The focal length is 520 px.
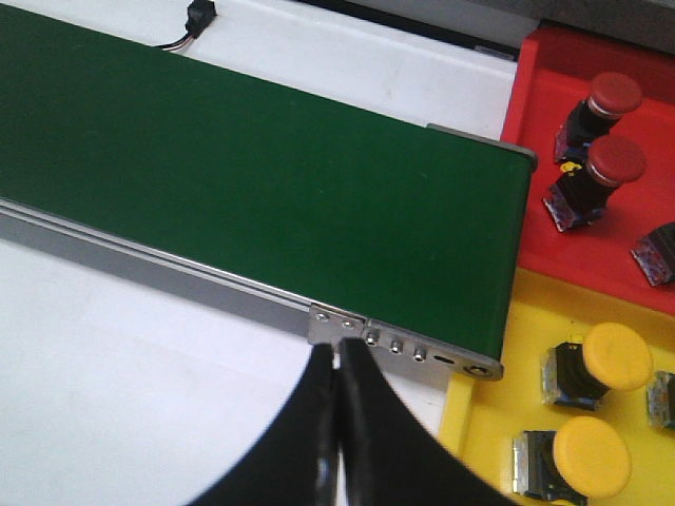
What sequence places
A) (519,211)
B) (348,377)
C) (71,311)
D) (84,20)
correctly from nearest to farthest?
(348,377)
(519,211)
(71,311)
(84,20)

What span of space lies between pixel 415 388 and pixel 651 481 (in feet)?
0.506

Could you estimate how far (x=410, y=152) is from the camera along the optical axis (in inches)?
13.88

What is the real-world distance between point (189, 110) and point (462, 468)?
33.5cm

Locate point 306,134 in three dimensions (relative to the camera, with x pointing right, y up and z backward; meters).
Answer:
(-0.019, 0.073, -0.355)

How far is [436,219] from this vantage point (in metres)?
0.329

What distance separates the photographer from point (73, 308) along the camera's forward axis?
360 millimetres

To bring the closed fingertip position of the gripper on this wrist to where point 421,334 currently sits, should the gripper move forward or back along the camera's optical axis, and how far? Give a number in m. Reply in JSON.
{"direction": "forward", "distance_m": 0.175}

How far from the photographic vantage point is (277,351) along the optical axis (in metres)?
0.354

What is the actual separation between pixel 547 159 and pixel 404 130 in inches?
6.17

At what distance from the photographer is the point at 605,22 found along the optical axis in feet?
1.416

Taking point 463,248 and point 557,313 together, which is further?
point 557,313

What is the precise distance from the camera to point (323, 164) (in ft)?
1.127

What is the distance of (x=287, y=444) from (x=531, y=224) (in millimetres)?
375

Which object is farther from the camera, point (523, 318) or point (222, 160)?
point (523, 318)

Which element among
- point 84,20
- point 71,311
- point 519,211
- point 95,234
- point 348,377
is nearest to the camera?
point 348,377

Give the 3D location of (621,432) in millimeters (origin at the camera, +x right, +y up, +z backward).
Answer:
(186, -124, -339)

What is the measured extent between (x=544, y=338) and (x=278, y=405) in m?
0.189

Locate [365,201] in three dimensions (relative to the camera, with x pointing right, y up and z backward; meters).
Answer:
(0.020, 0.025, -0.332)

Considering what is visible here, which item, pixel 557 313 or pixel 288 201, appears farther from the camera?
pixel 557 313

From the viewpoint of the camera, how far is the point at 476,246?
0.321m

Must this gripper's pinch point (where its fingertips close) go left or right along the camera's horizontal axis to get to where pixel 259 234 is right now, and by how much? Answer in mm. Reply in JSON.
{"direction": "left", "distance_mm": 48}

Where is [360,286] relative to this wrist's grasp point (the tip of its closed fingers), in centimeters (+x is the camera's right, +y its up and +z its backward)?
(1.2, 0.5, -18.7)

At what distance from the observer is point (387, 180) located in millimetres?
341

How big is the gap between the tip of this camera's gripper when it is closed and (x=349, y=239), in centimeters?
20.4

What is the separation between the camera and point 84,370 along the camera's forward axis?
0.340 m

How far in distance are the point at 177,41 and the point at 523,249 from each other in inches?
14.05
